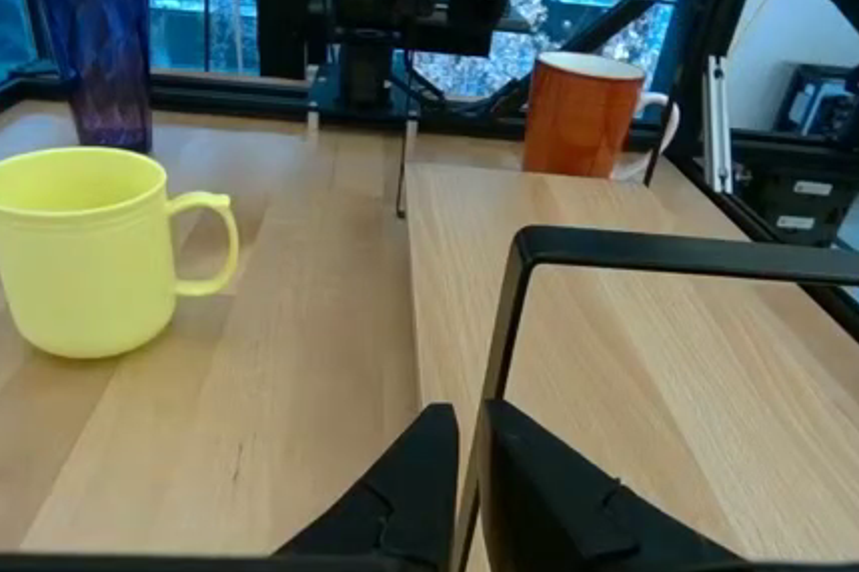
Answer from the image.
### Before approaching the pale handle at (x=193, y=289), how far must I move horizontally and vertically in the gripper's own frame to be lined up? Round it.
Left: 14 centimetres / down: 6 centimetres

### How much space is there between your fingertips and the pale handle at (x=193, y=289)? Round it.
Roughly 32 centimetres

